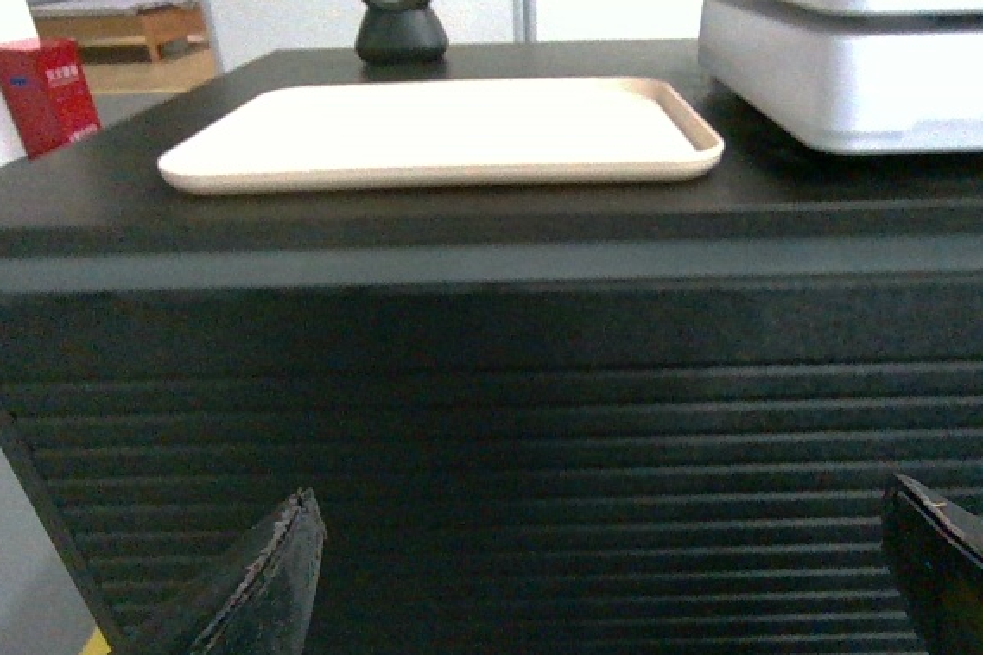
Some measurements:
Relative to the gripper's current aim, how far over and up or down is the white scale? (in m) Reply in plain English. 0.156 m to the right and 0.032 m up in the gripper's own frame.
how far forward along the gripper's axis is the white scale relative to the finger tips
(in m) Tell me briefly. 0.262 m forward.
